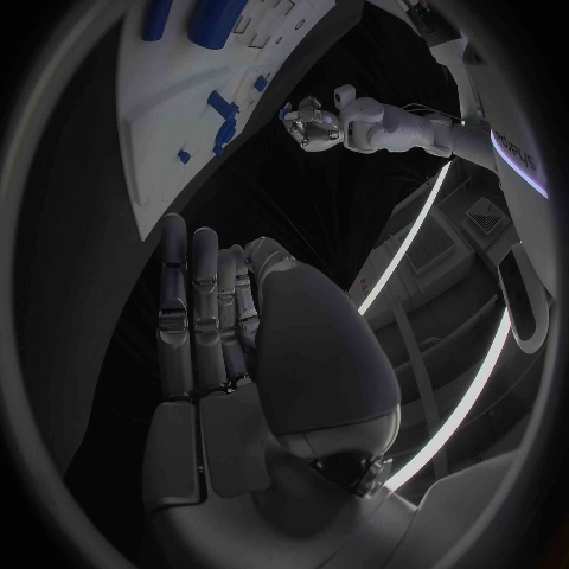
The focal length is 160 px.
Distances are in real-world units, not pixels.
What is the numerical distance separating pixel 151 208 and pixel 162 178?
44 millimetres

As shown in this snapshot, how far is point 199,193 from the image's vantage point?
401 millimetres

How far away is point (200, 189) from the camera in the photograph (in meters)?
0.401

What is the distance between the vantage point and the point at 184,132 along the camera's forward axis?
0.127 m

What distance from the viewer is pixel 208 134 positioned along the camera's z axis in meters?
0.209

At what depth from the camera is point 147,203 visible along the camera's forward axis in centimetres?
15.9

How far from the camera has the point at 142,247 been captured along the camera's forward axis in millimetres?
230

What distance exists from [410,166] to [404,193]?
18.9cm

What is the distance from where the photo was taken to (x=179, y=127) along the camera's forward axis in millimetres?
110

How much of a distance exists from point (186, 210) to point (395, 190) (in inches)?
51.41

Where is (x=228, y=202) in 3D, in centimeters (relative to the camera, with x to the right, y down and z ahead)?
(-16.7, -21.1, 47.7)

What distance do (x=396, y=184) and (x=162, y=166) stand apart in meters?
1.342

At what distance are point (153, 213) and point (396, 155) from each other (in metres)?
1.310

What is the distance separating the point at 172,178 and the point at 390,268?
1747 millimetres

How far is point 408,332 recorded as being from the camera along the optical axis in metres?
1.544

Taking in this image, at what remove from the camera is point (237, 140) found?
0.409 meters

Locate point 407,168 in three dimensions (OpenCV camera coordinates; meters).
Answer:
(0.955, -0.691, 0.861)

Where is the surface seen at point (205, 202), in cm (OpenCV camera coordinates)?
(-22.0, -19.4, 42.2)
